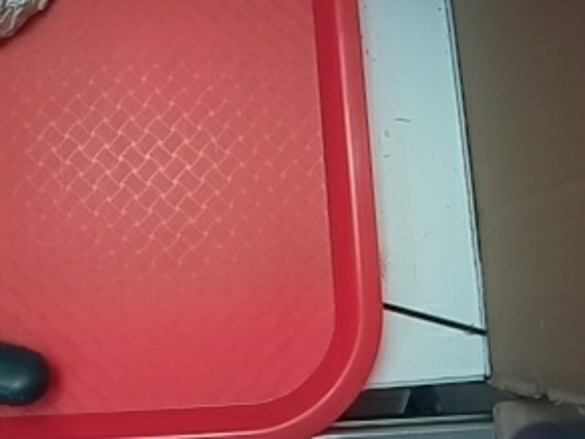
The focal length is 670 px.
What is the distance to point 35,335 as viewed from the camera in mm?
281

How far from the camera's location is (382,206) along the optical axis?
30.5cm

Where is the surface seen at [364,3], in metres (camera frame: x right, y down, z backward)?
(0.034, -0.100, -0.316)

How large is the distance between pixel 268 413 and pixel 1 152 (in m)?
0.167

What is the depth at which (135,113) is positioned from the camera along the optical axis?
0.298 metres

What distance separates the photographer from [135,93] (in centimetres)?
29.9

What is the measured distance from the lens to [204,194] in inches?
11.68

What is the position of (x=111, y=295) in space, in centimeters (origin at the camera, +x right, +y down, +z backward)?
(-7.9, 3.3, -28.7)

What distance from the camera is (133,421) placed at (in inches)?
10.86

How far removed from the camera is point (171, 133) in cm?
29.9

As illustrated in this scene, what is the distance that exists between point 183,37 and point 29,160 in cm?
9.1

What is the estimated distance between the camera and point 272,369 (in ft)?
0.949

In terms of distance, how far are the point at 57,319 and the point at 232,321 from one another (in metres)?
0.078

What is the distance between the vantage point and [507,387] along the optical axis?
11.22 inches

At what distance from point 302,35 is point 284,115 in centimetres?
3.9

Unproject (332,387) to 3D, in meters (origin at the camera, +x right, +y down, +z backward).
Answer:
(0.017, 0.071, -0.282)

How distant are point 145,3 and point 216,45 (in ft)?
0.127

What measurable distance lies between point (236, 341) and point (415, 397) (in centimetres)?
8.4
